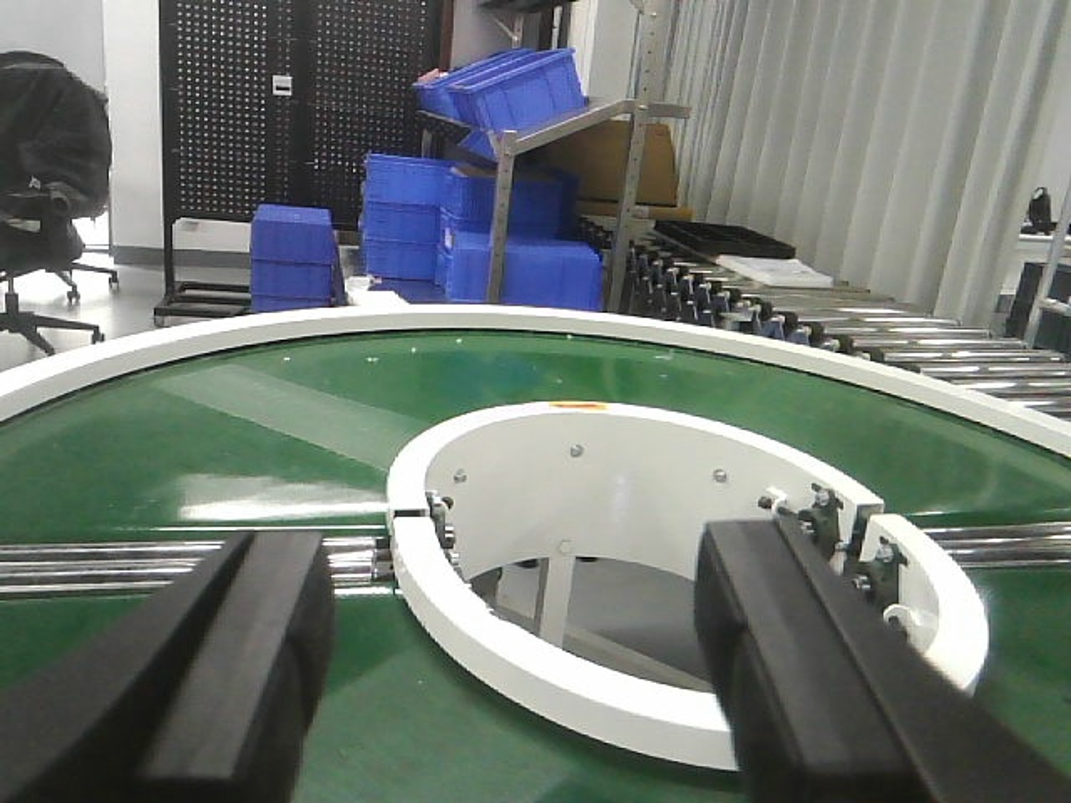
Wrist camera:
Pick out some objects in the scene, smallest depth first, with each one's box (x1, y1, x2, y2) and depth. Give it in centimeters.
- blue plastic bin: [445, 233, 602, 311], 254.8 cm
- blue plastic bin: [448, 49, 586, 130], 255.3 cm
- blue plastic bin: [442, 166, 574, 238], 322.6 cm
- blue plastic bin: [363, 154, 454, 206], 346.8 cm
- blue plastic bin: [361, 201, 440, 243], 353.3 cm
- blue plastic bin: [361, 238, 438, 281], 358.4 cm
- blue plastic bin: [249, 204, 338, 264], 363.5 cm

